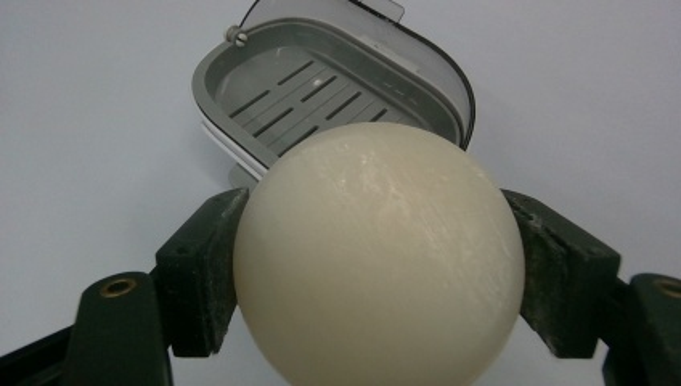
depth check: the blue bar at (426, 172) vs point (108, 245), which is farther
There isn't a blue bar in this view.
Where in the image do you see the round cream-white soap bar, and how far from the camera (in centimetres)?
(378, 258), 7.1 cm
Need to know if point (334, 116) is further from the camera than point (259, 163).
Yes.
